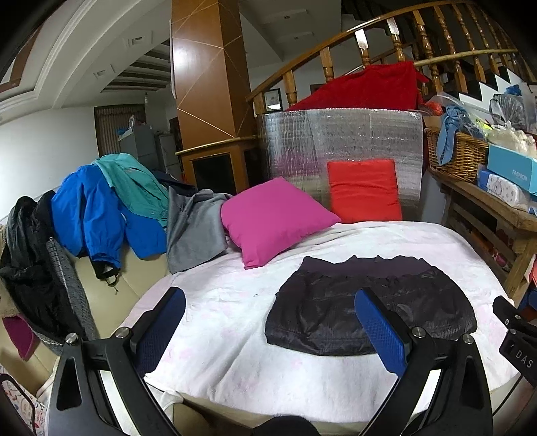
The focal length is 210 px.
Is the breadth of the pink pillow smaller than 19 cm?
no
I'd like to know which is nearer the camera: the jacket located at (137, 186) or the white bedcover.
the white bedcover
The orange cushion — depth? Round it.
100 cm
